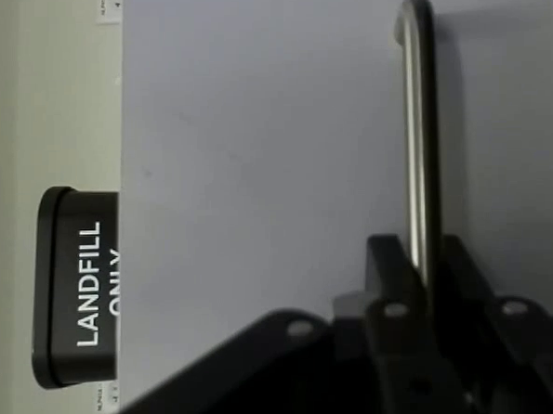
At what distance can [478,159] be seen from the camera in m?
0.181

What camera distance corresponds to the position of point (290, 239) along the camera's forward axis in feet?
0.613

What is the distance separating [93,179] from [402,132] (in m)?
0.909

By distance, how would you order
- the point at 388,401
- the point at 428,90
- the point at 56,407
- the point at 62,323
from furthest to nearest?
the point at 56,407 > the point at 62,323 > the point at 428,90 > the point at 388,401

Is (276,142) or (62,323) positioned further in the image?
(62,323)

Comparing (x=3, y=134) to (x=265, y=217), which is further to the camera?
(x=3, y=134)

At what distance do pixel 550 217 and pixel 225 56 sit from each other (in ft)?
0.324

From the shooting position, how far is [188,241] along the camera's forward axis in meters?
0.190

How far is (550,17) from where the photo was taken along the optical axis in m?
0.183

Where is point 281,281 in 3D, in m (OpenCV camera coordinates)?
(0.001, 0.020, 0.186)

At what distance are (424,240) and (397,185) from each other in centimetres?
3.0

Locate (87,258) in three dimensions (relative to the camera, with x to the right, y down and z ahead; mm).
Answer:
(-169, 46, 615)

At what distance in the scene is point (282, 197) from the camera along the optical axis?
18.8 cm

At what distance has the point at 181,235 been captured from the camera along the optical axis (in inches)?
7.48

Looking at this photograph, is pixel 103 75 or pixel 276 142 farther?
pixel 103 75

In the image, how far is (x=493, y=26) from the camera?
0.607ft

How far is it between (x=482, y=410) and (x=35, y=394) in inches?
38.98

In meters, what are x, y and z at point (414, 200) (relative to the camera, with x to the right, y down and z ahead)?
(0.033, -0.002, 0.165)

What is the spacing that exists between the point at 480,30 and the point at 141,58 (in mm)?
95

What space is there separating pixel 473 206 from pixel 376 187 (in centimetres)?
2.6

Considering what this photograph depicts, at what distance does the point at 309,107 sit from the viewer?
0.622 ft

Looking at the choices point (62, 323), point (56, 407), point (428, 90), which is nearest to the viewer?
point (428, 90)

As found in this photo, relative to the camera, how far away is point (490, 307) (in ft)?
0.418
